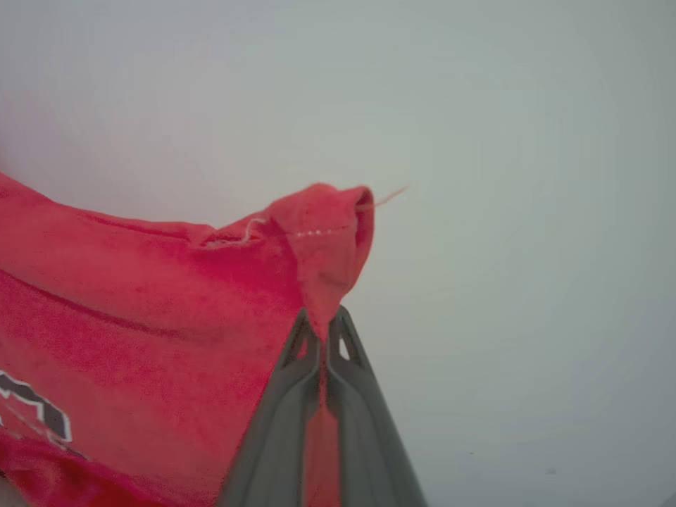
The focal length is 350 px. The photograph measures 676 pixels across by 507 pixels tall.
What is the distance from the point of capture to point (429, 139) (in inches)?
7.04

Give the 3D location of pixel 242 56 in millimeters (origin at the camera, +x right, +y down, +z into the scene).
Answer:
(-52, -107, 184)

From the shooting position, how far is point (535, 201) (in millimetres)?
190

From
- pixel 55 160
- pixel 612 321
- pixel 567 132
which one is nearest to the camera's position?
pixel 567 132

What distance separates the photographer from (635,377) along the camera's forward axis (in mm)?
237

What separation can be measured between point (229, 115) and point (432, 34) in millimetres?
117

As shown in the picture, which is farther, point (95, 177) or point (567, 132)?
point (95, 177)

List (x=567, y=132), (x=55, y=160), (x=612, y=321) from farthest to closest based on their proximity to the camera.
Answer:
(x=55, y=160) → (x=612, y=321) → (x=567, y=132)

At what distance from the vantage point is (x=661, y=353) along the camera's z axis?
8.92 inches

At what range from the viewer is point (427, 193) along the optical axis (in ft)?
0.628

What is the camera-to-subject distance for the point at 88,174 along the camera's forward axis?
0.887 feet

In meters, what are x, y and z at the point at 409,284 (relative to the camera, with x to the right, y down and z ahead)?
(0.044, 0.019, 0.217)

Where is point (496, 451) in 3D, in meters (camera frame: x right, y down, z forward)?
(0.124, 0.156, 0.278)

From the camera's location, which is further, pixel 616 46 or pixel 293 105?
pixel 616 46

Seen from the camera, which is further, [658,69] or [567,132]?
[658,69]

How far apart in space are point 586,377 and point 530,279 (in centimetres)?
9.2

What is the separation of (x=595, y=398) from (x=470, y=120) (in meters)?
0.214

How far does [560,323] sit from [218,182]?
9.19 inches

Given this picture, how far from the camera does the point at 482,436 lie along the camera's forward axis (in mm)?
272

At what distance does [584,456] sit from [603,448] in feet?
0.049

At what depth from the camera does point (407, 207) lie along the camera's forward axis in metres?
0.195

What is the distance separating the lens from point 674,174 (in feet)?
0.618

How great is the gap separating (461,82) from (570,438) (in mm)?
268
